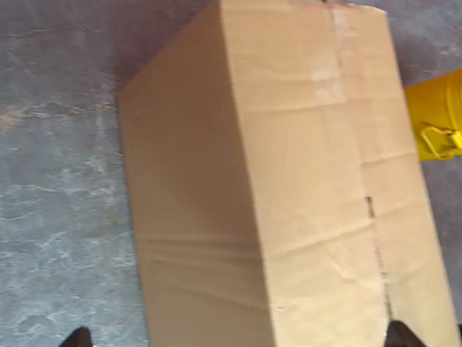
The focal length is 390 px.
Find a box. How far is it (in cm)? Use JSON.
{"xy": [286, 231], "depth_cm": 17.2}
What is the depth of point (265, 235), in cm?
16.6
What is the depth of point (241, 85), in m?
0.18
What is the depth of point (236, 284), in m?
0.18
